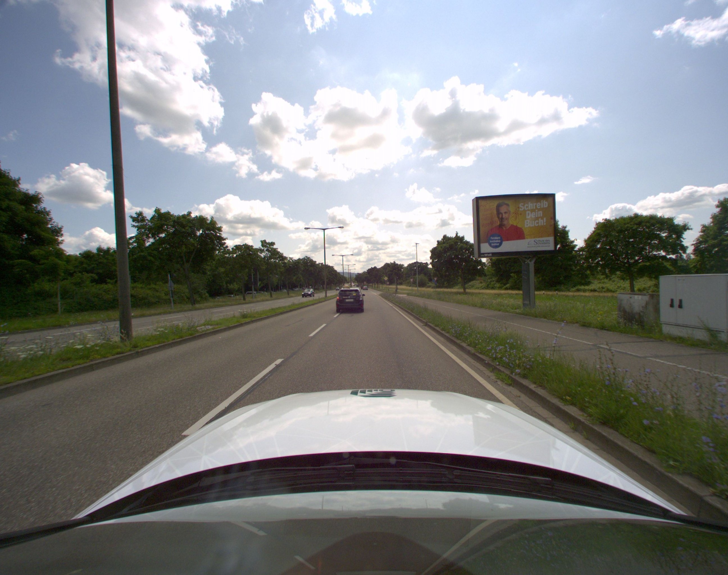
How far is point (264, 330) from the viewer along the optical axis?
394 inches

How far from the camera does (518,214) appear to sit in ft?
41.7

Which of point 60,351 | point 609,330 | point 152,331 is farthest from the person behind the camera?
point 152,331

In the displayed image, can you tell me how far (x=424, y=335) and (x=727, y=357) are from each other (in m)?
5.92

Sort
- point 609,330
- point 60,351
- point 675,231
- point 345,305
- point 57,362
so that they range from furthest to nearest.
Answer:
point 675,231 > point 345,305 > point 609,330 > point 60,351 > point 57,362

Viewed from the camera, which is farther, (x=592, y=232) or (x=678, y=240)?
(x=592, y=232)

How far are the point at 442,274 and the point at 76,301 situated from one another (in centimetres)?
5072

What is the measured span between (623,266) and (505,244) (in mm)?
32738

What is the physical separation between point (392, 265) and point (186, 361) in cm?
6573

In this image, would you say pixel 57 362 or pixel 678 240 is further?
pixel 678 240

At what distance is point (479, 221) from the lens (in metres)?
12.7

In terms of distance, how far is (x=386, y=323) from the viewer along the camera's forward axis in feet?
37.6

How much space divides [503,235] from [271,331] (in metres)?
11.0

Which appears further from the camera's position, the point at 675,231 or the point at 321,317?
the point at 675,231

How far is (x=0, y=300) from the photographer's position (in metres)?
18.5

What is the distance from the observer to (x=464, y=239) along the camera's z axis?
48.0 meters

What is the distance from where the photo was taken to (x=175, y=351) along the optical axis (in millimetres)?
6871

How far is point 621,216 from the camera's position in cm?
3543

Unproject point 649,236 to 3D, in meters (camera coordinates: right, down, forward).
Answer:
(32.97, -5.71, 32.05)

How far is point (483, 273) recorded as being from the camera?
49.0 m

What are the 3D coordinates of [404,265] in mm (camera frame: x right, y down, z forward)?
(9197, -5328, 70875)

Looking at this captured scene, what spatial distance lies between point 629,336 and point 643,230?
119 feet

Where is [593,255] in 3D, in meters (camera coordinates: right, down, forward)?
(28.58, -3.82, 34.73)
